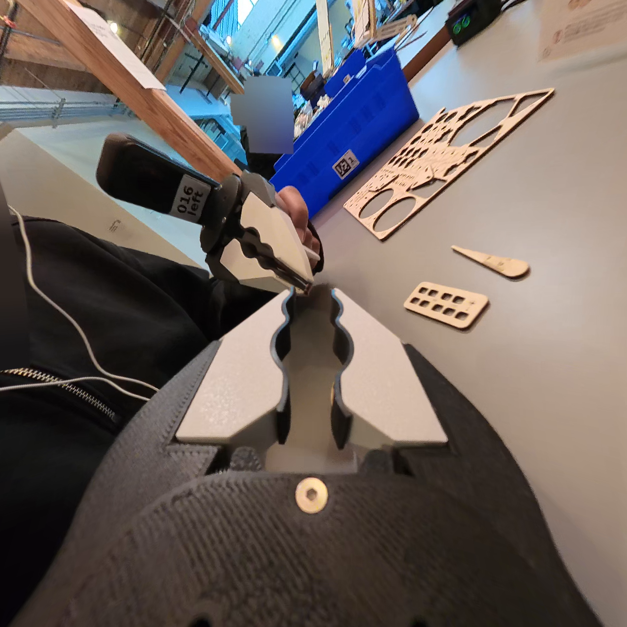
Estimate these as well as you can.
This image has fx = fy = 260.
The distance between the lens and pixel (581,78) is twenty-one centimetres.
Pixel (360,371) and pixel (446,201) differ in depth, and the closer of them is pixel (360,371).
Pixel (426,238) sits twenty-three centimetres from the camera.
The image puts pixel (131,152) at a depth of nineteen centimetres.
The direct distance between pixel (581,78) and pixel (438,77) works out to thirty-seven centimetres.
